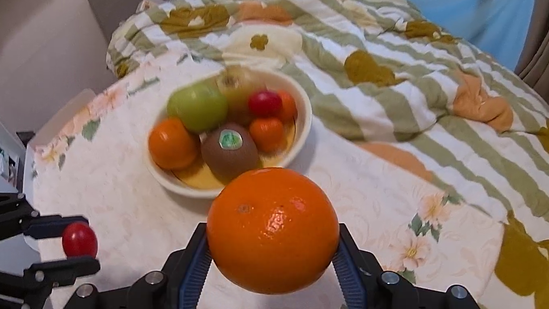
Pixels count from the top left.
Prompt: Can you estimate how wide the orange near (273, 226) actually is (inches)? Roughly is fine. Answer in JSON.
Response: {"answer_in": 2}

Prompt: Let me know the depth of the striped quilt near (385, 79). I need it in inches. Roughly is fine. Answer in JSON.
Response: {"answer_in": 22}

